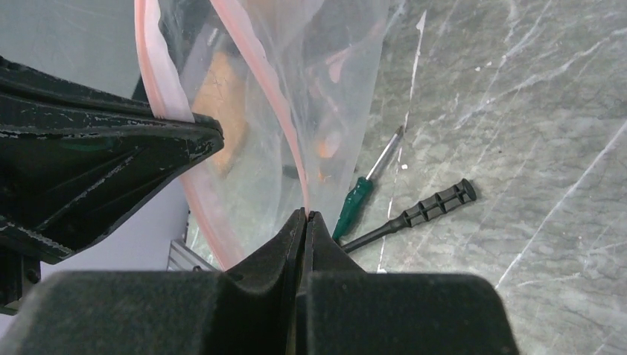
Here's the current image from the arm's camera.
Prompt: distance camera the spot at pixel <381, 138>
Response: 38.4 centimetres

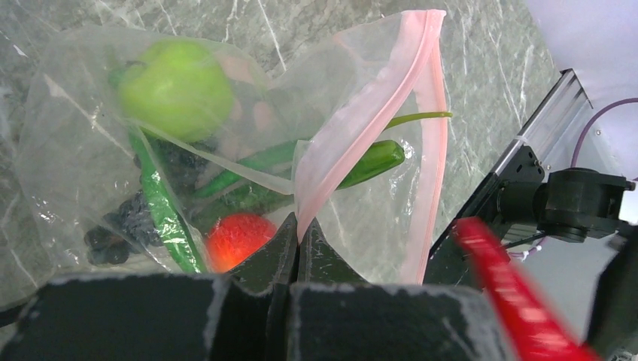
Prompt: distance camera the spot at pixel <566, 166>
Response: 57.5 centimetres

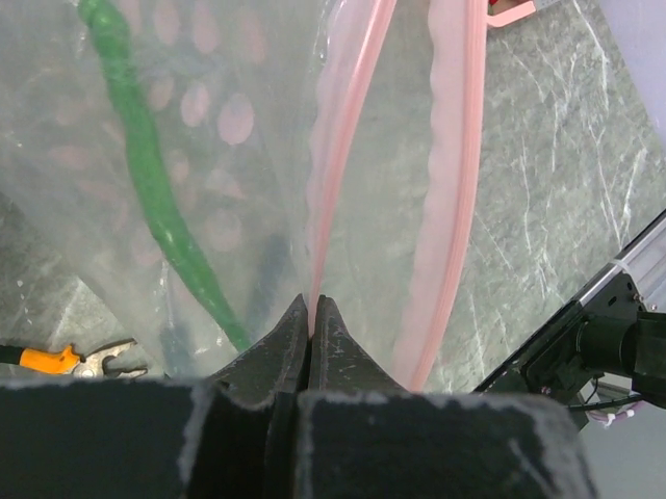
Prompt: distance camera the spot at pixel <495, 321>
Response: 48.4 centimetres

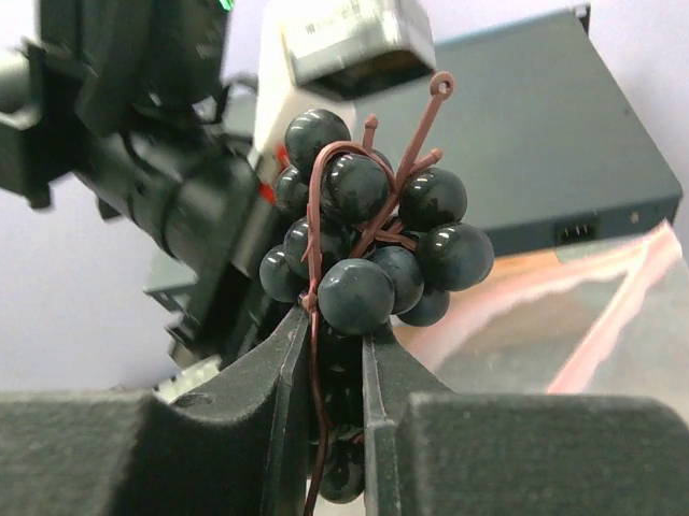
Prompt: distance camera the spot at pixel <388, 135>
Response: 45.5 centimetres

